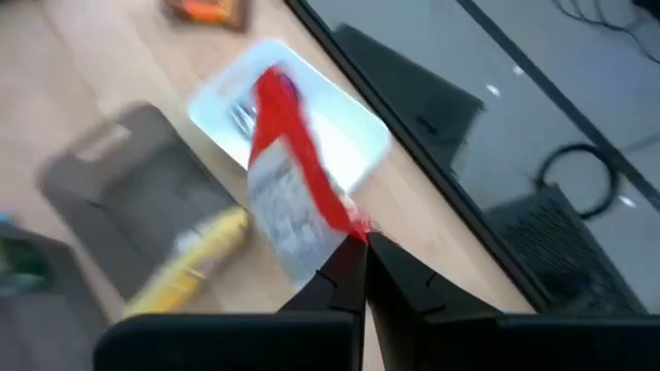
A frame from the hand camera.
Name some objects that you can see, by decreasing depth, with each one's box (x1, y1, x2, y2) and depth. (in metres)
1. white plastic tray: [188, 39, 391, 193], 0.442 m
2. dark gray bin: [40, 105, 236, 299], 0.410 m
3. dark gray bin: [0, 223, 108, 371], 0.365 m
4. green object: [0, 238, 50, 297], 0.322 m

